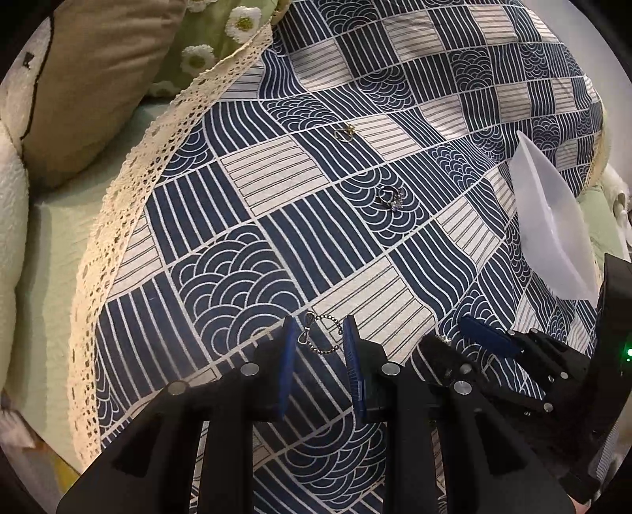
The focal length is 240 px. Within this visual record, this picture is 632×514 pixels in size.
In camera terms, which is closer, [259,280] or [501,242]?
[259,280]

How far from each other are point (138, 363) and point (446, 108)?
1.550ft

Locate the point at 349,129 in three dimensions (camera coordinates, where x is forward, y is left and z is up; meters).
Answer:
(0.235, -0.038, 0.144)

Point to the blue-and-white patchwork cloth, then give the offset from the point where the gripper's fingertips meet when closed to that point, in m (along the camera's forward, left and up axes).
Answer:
[324, 245], offset (0.047, -0.007, 0.047)

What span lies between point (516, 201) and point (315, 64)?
1.188 feet

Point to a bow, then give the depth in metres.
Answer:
(321,335), 0.153 metres

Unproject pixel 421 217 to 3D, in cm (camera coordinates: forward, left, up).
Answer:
(21.0, -10.0, 4.3)

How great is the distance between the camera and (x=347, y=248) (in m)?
0.181

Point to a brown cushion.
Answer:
(91, 79)

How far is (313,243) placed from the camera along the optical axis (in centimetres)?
17.6

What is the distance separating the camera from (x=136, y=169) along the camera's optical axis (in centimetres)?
14.6

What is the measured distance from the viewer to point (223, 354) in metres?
0.135

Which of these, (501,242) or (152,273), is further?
(501,242)

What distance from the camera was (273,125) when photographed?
22.0cm

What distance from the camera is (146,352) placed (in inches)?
4.78

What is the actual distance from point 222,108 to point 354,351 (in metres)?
0.246

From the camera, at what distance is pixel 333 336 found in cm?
15.4

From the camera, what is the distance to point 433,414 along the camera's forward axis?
5.8cm

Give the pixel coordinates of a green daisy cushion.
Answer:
(221,35)

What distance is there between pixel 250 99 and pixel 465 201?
27.2 centimetres

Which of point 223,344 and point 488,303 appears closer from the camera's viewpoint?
point 223,344
